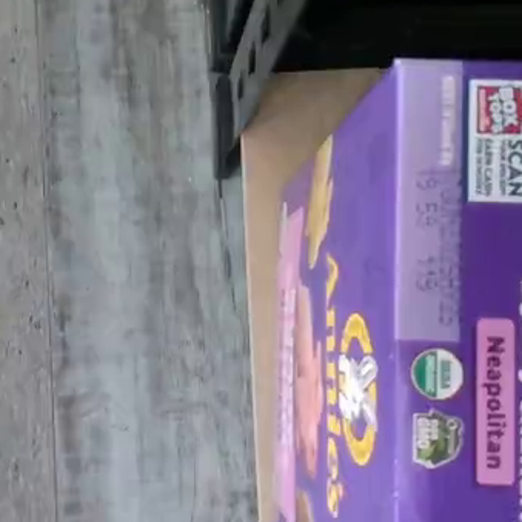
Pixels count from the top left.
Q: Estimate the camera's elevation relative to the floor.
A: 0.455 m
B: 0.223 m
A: A
